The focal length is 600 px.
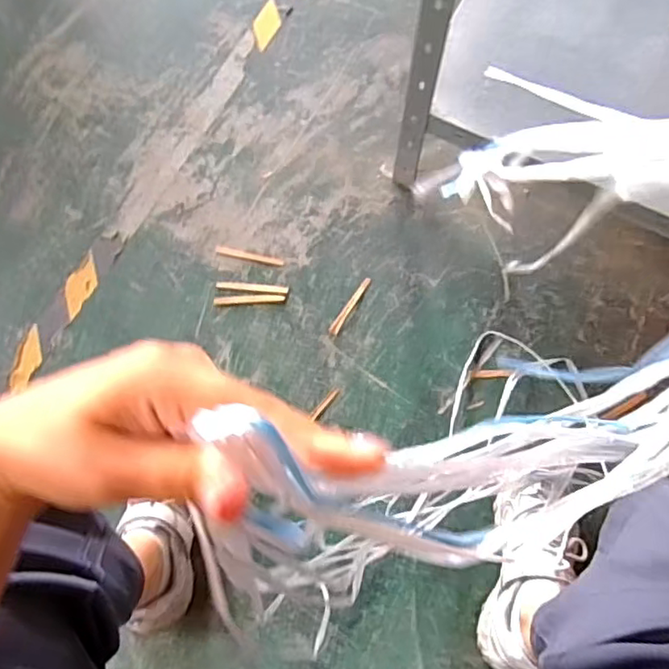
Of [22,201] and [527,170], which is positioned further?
[22,201]

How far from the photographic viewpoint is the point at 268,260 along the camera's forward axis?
947 millimetres

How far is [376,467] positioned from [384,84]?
0.99 metres

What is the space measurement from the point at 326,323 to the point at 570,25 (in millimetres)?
561

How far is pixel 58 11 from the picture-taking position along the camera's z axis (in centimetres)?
111.3

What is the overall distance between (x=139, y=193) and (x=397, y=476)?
85.5 centimetres

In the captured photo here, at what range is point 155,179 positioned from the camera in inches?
39.16

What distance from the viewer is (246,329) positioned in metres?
0.92

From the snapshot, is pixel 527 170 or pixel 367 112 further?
pixel 367 112

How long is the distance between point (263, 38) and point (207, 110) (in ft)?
0.61

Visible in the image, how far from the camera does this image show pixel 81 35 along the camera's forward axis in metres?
1.09

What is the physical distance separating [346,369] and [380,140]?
1.340 ft

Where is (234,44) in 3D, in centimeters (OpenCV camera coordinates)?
(-18.1, -52.8, 109.3)

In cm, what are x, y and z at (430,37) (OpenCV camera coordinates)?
(11.2, -34.6, 70.0)

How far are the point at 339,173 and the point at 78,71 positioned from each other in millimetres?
505

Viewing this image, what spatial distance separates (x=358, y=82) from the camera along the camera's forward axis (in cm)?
106.7

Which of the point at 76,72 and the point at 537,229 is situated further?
the point at 76,72

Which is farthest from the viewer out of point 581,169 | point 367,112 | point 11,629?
point 367,112

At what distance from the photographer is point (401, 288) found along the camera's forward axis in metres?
0.94

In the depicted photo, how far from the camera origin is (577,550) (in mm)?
775

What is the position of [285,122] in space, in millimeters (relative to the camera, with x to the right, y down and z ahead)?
(-84, -363, 1029)

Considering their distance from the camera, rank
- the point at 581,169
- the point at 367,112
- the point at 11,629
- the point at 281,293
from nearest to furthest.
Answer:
the point at 581,169 < the point at 11,629 < the point at 281,293 < the point at 367,112

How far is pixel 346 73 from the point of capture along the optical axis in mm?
1073
